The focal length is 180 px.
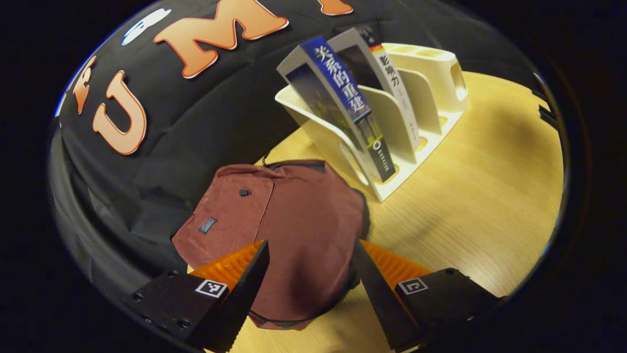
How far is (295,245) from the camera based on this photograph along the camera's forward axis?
0.718 ft

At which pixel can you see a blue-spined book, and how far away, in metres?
(346, 102), 0.190 metres

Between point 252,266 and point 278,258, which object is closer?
point 252,266

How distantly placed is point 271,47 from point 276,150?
1.232 feet

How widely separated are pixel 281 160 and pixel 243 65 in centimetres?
35.1

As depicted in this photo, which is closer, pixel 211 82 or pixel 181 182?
pixel 211 82

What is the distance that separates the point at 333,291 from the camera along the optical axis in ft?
0.509

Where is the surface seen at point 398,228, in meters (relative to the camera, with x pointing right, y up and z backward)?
(0.110, -0.075, -0.194)

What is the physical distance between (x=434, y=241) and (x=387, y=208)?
0.088m

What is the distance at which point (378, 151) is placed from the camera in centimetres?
23.6

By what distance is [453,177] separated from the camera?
18.7cm

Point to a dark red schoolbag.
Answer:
(279, 219)

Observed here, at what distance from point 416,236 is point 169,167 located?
664 millimetres

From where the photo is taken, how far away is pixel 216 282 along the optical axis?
0.066 meters

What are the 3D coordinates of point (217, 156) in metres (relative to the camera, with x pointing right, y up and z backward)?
(-0.311, 0.072, -0.499)

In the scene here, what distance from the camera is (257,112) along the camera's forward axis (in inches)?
19.11

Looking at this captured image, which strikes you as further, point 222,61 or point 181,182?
point 181,182

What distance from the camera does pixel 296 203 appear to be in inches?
10.51

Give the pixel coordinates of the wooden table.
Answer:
(479, 192)

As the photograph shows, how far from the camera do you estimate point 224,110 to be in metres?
0.428

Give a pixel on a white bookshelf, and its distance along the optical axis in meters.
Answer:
[420,104], 0.243 meters

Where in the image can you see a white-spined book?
(390, 86)
